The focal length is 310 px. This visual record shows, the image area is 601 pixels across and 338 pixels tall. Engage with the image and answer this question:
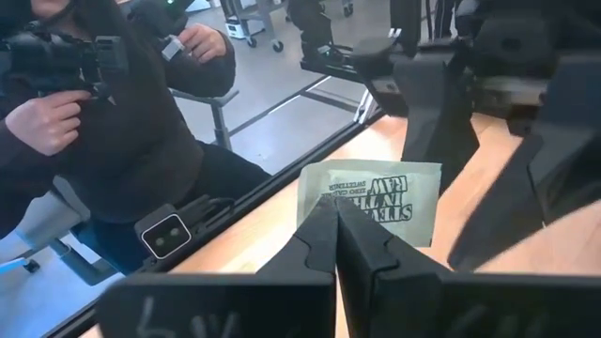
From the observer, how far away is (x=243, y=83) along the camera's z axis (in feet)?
10.847

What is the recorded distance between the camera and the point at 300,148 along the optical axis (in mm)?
2082

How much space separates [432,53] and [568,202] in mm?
86

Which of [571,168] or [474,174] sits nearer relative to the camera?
[571,168]

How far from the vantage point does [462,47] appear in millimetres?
142

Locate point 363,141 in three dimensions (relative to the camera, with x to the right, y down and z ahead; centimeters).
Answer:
(9.6, -3.9, 45.4)

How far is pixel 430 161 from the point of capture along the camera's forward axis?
0.442ft

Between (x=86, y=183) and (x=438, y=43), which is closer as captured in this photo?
(x=438, y=43)

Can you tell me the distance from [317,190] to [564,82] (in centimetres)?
8.8

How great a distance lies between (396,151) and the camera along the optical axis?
0.417 metres

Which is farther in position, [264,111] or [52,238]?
[264,111]

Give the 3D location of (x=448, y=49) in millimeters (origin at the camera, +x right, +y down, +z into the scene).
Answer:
(71, -56, 144)

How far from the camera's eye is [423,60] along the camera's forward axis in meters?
0.141

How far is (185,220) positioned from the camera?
0.353 metres

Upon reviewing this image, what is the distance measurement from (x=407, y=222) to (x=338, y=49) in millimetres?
626

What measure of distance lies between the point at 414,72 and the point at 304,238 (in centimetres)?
10.5

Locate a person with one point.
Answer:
[122,112]

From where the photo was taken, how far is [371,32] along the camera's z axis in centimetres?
347.7
